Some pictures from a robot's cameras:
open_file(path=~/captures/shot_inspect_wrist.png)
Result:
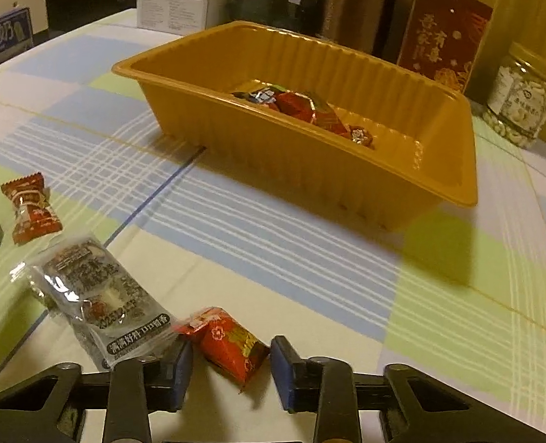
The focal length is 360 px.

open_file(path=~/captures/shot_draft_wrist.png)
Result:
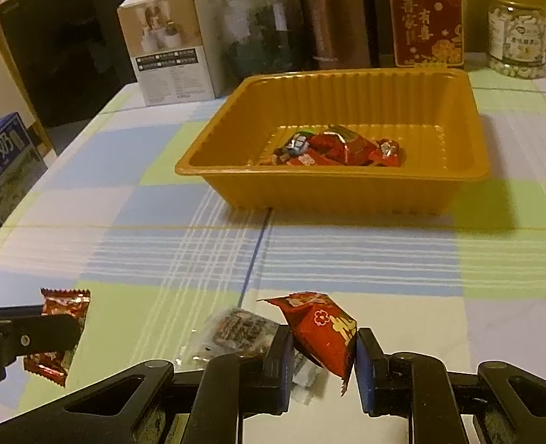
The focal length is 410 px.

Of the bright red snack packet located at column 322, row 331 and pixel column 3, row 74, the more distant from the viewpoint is pixel column 3, row 74.
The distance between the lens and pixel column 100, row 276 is 0.377 m.
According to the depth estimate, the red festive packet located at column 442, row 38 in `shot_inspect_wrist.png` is 0.403 m from the camera.
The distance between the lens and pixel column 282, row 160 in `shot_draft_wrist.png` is 0.413 m.
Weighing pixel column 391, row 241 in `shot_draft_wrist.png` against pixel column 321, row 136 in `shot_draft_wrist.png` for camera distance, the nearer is pixel column 391, row 241 in `shot_draft_wrist.png`.
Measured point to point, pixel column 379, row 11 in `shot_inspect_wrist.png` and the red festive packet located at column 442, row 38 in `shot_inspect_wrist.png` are 0.091 m apart.
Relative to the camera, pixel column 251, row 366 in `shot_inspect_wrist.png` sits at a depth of 0.132 m.
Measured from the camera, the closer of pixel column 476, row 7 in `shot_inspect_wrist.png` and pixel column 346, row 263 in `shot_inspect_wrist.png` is pixel column 346, row 263 in `shot_inspect_wrist.png`.
